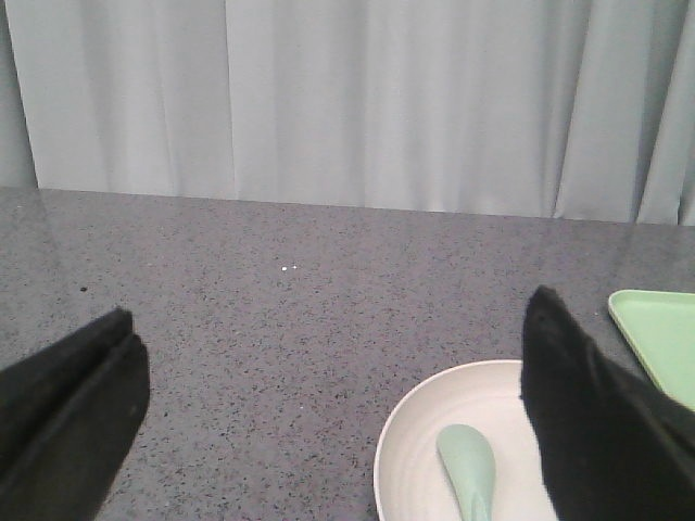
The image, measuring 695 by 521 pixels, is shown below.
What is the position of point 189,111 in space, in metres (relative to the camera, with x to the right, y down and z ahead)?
(-0.208, -0.164, 0.700)

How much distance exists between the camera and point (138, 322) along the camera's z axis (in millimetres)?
487

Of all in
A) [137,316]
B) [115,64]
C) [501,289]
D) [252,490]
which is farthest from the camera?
[115,64]

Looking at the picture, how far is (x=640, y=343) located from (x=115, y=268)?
1.713 ft

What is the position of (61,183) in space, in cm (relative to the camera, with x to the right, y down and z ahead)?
(-40.8, -7.5, 76.4)

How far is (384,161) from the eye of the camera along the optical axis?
2.344 feet

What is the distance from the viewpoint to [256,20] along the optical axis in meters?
0.64

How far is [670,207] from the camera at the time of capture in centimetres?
71.2

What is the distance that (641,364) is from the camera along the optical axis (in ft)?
1.50

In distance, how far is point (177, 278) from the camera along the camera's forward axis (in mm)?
561

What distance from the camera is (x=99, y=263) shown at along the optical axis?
0.58 m

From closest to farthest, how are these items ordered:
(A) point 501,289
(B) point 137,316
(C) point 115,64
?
(B) point 137,316
(A) point 501,289
(C) point 115,64

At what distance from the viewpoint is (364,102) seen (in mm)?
681

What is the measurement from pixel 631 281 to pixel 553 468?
22.11 inches

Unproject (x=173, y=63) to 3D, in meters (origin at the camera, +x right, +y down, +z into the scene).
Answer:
(-0.220, -0.218, 0.675)

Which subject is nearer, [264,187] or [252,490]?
[252,490]

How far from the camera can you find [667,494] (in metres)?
0.07

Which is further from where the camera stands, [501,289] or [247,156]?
[247,156]

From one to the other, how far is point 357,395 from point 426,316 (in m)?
0.13

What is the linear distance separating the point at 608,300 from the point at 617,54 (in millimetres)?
295

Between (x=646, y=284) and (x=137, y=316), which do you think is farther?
(x=646, y=284)

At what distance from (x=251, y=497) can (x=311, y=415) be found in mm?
76

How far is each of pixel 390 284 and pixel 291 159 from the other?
0.25 meters
